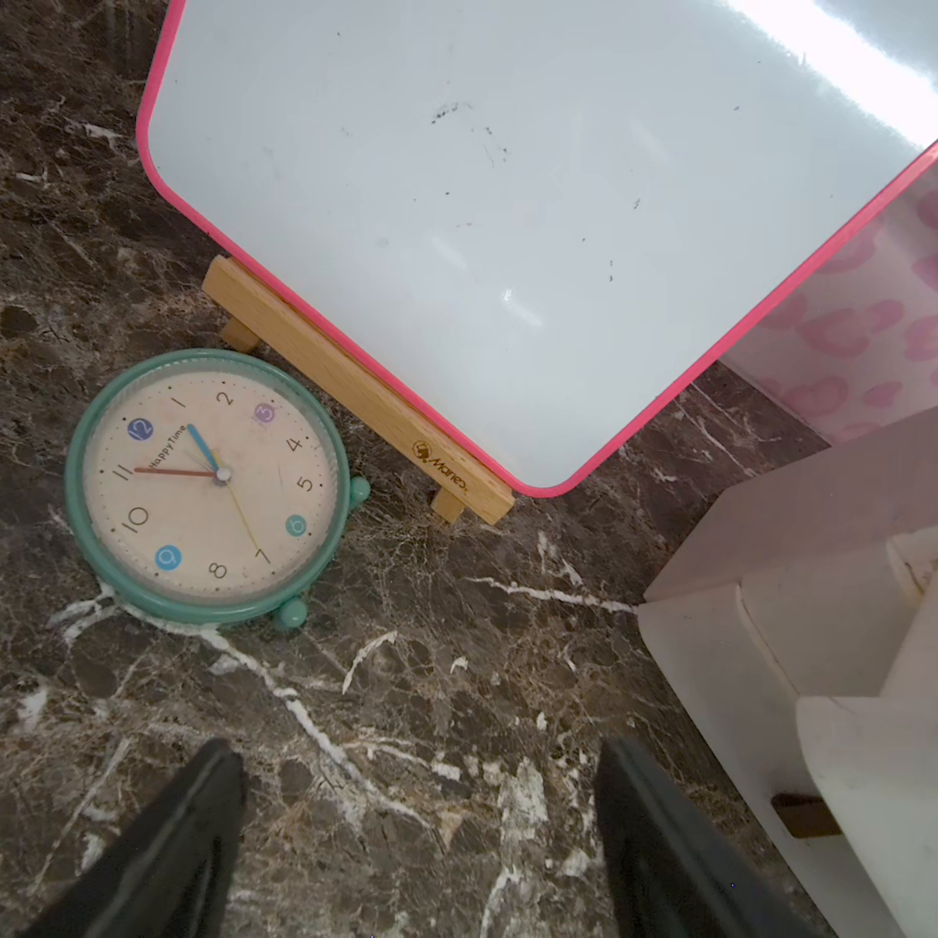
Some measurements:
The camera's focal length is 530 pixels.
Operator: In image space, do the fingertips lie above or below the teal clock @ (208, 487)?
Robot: Below.
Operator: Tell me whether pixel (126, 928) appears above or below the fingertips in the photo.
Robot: Below.
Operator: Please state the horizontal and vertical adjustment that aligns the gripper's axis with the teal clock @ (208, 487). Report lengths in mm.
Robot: Left by 98 mm, down by 30 mm.
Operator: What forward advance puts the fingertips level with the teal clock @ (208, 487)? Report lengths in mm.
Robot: Roughly 151 mm.
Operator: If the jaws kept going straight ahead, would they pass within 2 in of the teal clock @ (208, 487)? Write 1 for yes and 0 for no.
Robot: 0
